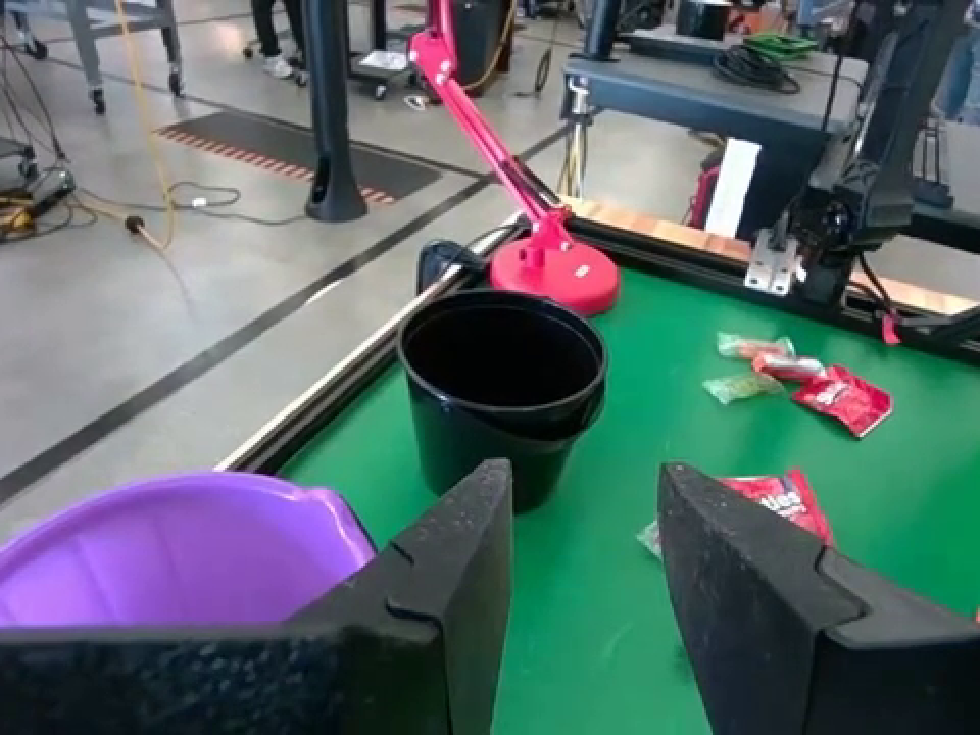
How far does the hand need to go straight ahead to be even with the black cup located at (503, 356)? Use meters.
Close to 0.415 m.
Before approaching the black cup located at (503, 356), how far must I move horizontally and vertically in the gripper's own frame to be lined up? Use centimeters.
Move 3.2 cm left and 11.4 cm down.
